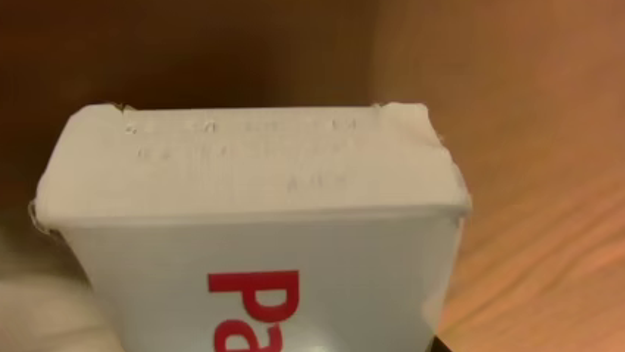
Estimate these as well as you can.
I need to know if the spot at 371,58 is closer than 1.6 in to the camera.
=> no
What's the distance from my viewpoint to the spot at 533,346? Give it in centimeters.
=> It's roughly 23.6 cm from the lens.
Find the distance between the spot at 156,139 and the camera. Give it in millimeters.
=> It's roughly 60 mm from the lens.
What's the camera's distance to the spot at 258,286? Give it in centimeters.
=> It's 6.0 cm away.
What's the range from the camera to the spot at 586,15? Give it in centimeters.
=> Maybe 11.8 cm.
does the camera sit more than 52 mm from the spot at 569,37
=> yes
